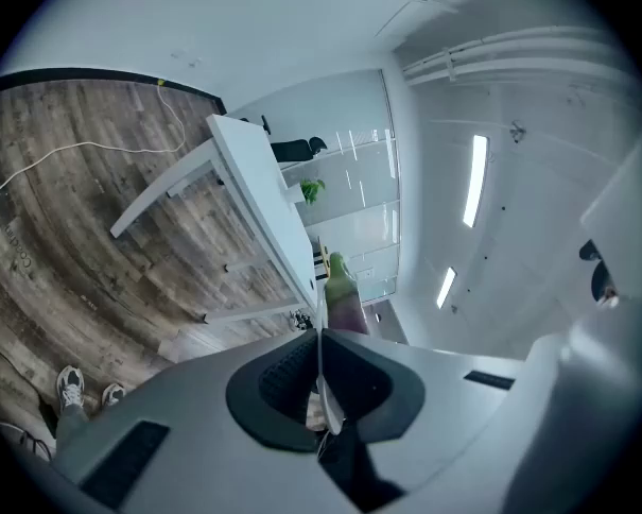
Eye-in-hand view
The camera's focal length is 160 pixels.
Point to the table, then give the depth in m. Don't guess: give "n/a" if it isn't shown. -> (253, 199), 0.42 metres
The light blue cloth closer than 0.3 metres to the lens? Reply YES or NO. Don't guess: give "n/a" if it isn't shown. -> n/a
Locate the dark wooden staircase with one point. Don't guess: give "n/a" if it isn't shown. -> n/a
